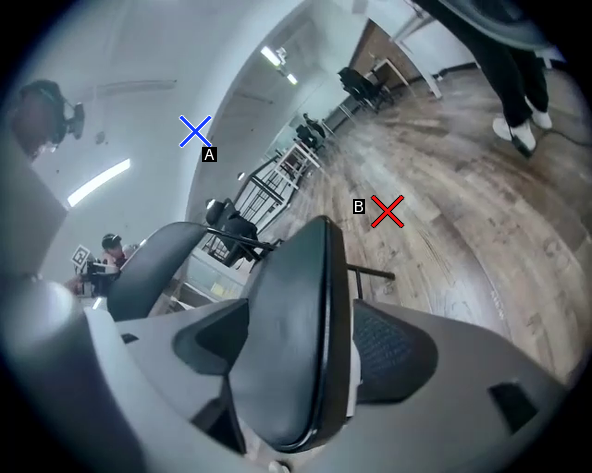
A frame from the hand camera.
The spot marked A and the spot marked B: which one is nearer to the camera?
the spot marked B
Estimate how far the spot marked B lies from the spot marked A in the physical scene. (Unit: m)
approx. 3.59m
